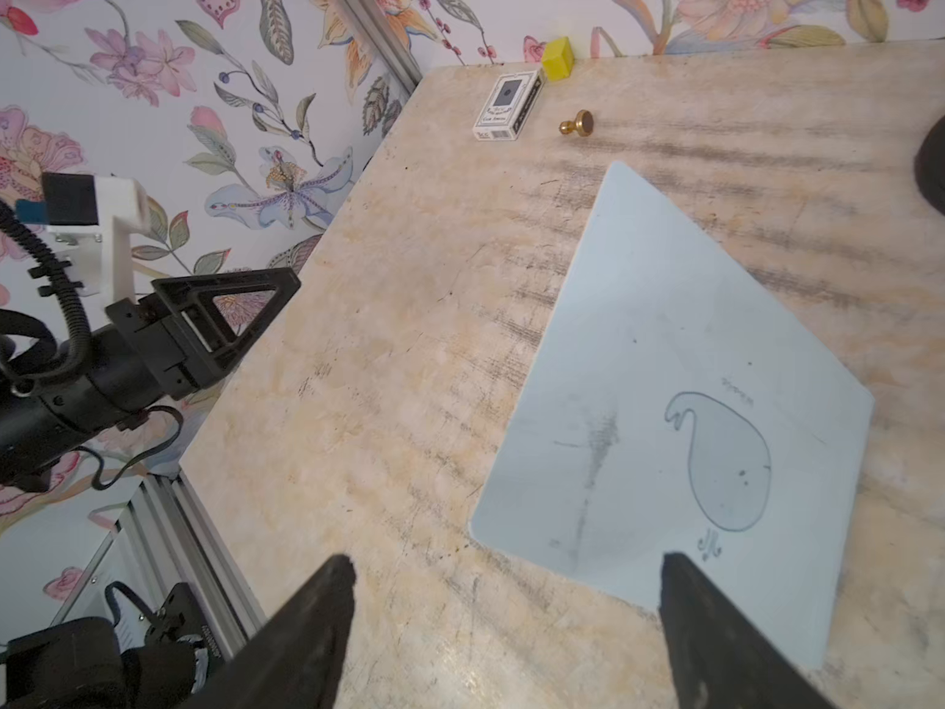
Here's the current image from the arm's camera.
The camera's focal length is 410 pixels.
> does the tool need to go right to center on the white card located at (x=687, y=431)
Yes.
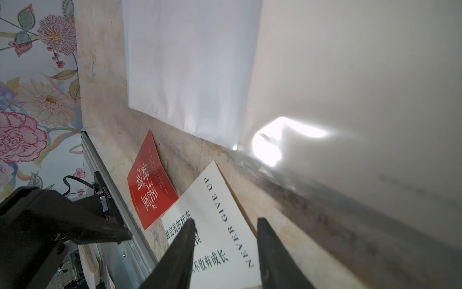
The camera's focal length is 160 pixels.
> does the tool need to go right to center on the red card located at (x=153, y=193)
No.
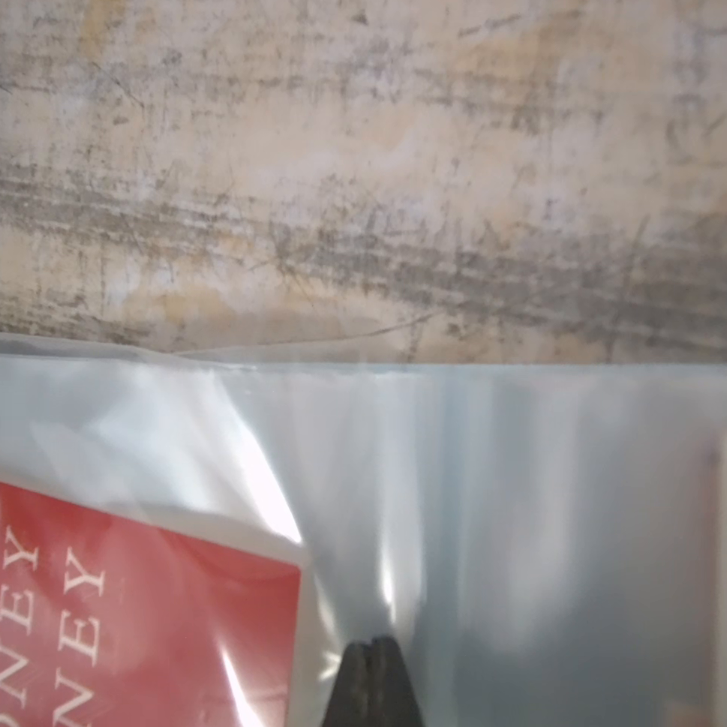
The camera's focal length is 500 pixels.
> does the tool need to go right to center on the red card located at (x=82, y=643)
No.
